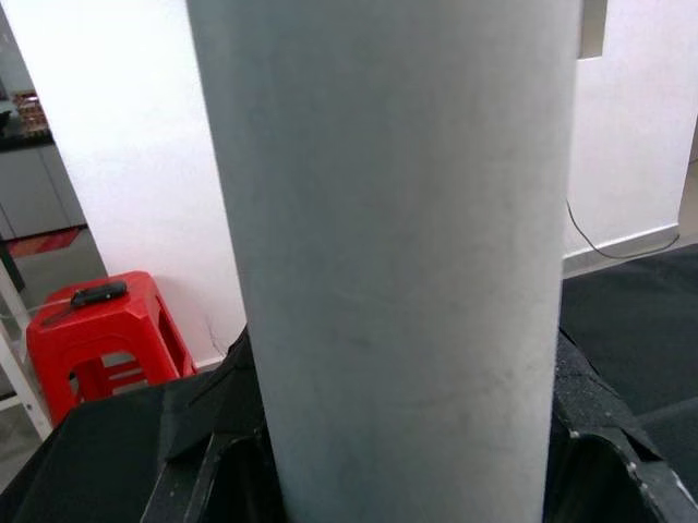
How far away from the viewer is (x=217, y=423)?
0.206 feet

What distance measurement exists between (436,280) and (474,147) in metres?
0.014

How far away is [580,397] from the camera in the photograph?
0.064 metres

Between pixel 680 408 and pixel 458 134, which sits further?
pixel 680 408

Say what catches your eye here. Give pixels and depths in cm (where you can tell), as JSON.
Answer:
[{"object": "red stool", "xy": [98, 338]}, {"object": "leg", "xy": [405, 272], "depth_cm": 4.7}]

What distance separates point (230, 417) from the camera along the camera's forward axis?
6.3cm

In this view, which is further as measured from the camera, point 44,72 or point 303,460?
point 44,72

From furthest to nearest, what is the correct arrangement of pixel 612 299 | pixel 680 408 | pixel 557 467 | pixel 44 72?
1. pixel 44 72
2. pixel 612 299
3. pixel 680 408
4. pixel 557 467

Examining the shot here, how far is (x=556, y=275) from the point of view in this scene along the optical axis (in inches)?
2.10

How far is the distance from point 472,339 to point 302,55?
0.113 ft

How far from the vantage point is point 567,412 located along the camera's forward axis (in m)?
0.061

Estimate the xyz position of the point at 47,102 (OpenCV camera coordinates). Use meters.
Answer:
(-0.739, -0.379, 1.086)

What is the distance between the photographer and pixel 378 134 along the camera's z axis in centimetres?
4.3

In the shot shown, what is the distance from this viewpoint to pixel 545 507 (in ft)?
0.206

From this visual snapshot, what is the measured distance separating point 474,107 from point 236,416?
0.051 m

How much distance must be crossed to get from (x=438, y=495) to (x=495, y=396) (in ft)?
0.046

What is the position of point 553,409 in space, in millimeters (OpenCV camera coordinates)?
(29, 21, 61)

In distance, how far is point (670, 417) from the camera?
23.8 centimetres
